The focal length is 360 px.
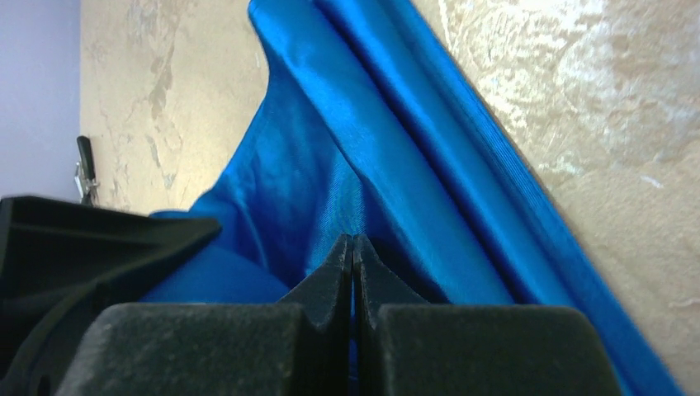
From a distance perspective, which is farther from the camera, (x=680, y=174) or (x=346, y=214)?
(x=346, y=214)

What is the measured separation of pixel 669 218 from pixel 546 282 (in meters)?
0.033

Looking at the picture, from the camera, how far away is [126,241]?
0.144m

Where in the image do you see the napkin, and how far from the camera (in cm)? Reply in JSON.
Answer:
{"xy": [330, 181], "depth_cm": 16.1}

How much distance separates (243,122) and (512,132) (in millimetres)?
156

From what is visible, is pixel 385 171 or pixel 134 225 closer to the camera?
pixel 385 171

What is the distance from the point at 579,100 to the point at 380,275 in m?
0.072

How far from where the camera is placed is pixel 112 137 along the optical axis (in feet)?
1.322

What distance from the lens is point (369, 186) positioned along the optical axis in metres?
0.124

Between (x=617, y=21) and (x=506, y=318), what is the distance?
3.75 inches

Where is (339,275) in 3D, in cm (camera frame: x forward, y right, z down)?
(9.6, -0.5, 1.9)

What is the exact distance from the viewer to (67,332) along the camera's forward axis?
96 millimetres

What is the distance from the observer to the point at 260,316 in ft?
0.109

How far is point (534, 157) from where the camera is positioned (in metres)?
0.106

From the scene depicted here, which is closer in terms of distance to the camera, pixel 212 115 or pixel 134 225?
pixel 134 225

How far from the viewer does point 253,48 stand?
0.651 ft

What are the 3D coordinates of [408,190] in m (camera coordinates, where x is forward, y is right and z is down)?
(0.115, 0.016, -0.004)

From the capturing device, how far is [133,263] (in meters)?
0.135
